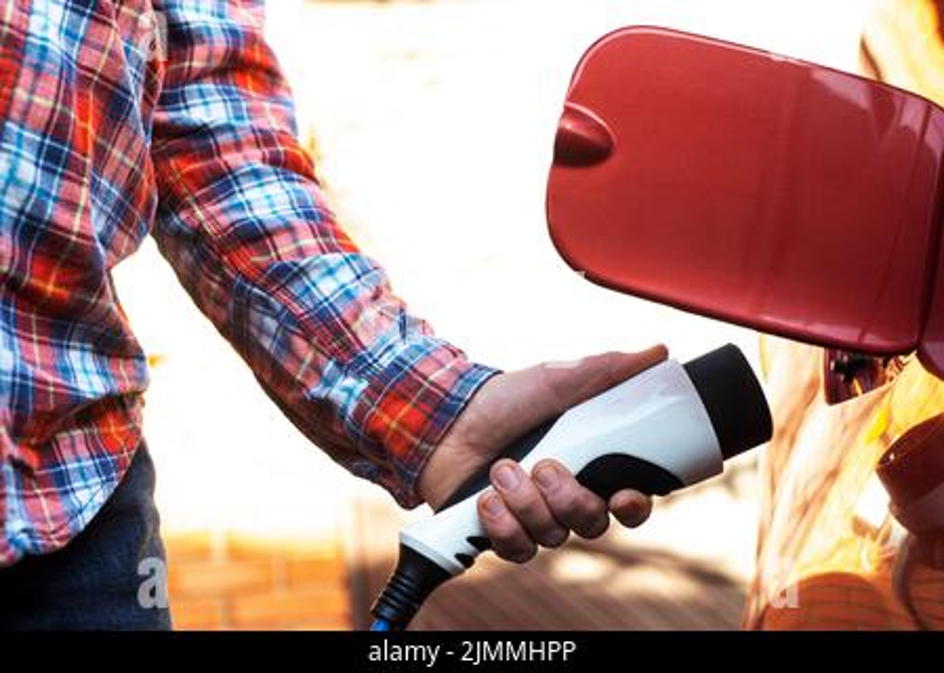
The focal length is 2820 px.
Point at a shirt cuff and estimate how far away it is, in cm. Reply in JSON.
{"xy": [413, 413], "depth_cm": 183.2}
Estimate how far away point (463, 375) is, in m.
1.836
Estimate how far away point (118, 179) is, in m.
1.726
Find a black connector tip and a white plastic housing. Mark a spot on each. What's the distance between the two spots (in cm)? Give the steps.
Black connector tip: pixel (732, 400), depth: about 165.2 cm
White plastic housing: pixel (589, 436), depth: about 170.1 cm
Gap across the image: about 8.5 cm
Depth gap = 170.1 - 165.2 = 4.9 cm
Straight-line distance = sqrt(gap across the image^2 + depth gap^2) = sqrt(8.5^2 + 4.9^2) = 9.8 cm
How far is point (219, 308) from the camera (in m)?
1.903
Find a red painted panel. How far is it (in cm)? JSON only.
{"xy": [749, 188], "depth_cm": 150.2}
